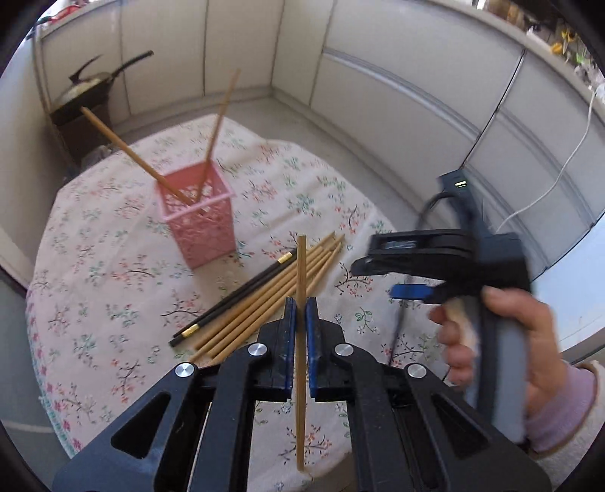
### Work out which of point x=232, y=432 and point x=456, y=358 is closer to the camera. Use a full sentence.
Weighing point x=232, y=432 against point x=456, y=358 for camera distance, the nearer is point x=232, y=432.

### For this image, determine the depth of point x=257, y=294. Use a full sentence.
The z-distance from the camera to point x=257, y=294 is 262 millimeters.

### Looking at this photo, what's the depth of point x=432, y=140? Use a full sentence.
The distance from the camera to point x=432, y=140 is 599 millimeters.

### whats closer to the camera point x=241, y=335 or point x=331, y=194
Use a full sentence.
Of point x=241, y=335 and point x=331, y=194, the shallower in depth is point x=241, y=335.

### Where along the depth axis is point x=154, y=278, counting from the camera? Use a full sentence.
From where the picture was taken, point x=154, y=278 is about 250 millimeters away.

### What's the 3D distance point x=331, y=194 to point x=432, y=140? Use a full sentence.
Point x=432, y=140 lies at a distance from point x=331, y=194 of about 488 millimeters.

